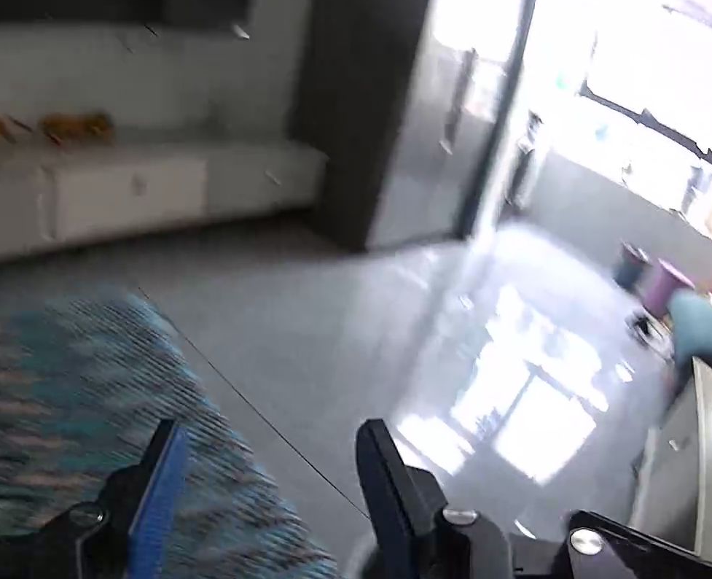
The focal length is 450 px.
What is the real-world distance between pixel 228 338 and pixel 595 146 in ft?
11.320

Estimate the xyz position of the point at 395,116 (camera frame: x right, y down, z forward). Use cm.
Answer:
(17.5, -68.3, 168.9)

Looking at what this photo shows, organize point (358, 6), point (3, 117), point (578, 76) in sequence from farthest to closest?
point (578, 76)
point (358, 6)
point (3, 117)

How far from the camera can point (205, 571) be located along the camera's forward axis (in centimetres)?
24.1

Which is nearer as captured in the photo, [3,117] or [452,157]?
[3,117]

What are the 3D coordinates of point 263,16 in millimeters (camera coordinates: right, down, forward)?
(-341, -1174, 1633)

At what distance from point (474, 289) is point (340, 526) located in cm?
143.3

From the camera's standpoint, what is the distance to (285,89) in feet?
6.325

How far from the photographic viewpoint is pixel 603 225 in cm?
326.9

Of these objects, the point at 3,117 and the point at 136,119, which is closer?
the point at 3,117

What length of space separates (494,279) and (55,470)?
2.182 m

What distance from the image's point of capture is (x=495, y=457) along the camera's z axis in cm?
110.5

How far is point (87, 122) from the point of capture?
46.49 inches

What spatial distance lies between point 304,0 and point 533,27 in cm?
130.5

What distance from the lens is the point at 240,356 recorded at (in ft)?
3.789

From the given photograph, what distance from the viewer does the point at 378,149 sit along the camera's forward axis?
1.772m

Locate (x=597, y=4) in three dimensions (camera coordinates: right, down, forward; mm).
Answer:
(2145, -2338, 2775)

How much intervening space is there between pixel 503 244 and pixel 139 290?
2293mm

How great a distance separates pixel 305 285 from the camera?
1.592m

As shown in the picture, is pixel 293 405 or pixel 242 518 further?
pixel 293 405

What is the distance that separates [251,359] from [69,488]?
0.909 meters

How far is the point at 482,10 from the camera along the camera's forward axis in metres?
1.731

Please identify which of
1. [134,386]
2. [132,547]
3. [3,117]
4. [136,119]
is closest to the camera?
[132,547]
